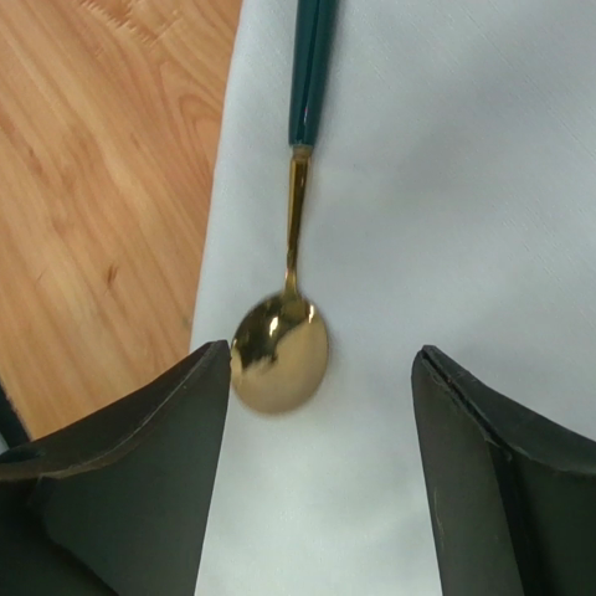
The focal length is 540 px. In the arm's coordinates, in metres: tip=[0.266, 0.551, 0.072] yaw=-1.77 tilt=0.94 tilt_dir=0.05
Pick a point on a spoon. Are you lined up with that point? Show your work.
Spoon: at (281, 347)
Where the gripper would land if lowered vertically: (367, 343)
Error right in the image ≈ -0.027 m
Error up in the image ≈ 0.000 m
Image right, in the arm's axes = (cos(yaw), sin(yaw)) = (cos(-1.77), sin(-1.77)) = (-0.198, -0.980)
Image up, in the arm's axes = (-sin(yaw), cos(yaw)) = (0.980, -0.198)
Move = error right · image right + error up · image up = -0.027 · (-0.198, -0.980) + 0.000 · (0.980, -0.198) = (0.005, 0.026) m
Target = tip + move = (0.266, 0.551) + (0.005, 0.026) = (0.271, 0.577) m
Distance to move = √(0.005² + 0.026²) = 0.026 m
Lined up (within 0.02 m)? 0.026 ≥ 0.02, so no
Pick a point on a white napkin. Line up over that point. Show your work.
White napkin: at (581, 211)
Where the gripper would land if lowered vertically: (367, 343)
Error right in the image ≈ 0.074 m
Error up in the image ≈ 0.044 m
Image right, in the arm's axes = (cos(yaw), sin(yaw)) = (cos(-1.77), sin(-1.77)) = (-0.198, -0.980)
Image up, in the arm's axes = (-sin(yaw), cos(yaw)) = (0.980, -0.198)
Move = error right · image right + error up · image up = 0.074 · (-0.198, -0.980) + 0.044 · (0.980, -0.198) = (0.028, -0.081) m
Target = tip + move = (0.266, 0.551) + (0.028, -0.081) = (0.294, 0.470) m
Distance to move = √(0.028² + (-0.081)²) = 0.086 m
Lined up to begin with (within 0.02 m)? 0.086 ≥ 0.02, so no
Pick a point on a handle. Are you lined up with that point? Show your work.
Handle: at (306, 61)
Where the gripper would land if lowered vertically: (367, 343)
Error right in the image ≈ -0.022 m
Error up in the image ≈ 0.107 m
Image right, in the arm's axes = (cos(yaw), sin(yaw)) = (cos(-1.77), sin(-1.77)) = (-0.198, -0.980)
Image up, in the arm's axes = (-sin(yaw), cos(yaw)) = (0.980, -0.198)
Move = error right · image right + error up · image up = -0.022 · (-0.198, -0.980) + 0.107 · (0.980, -0.198) = (0.109, 0.000) m
Target = tip + move = (0.266, 0.551) + (0.109, 0.000) = (0.375, 0.551) m
Distance to move = √(0.109² + 0.000²) = 0.109 m
Lined up (within 0.02 m)? 0.109 ≥ 0.02, so no
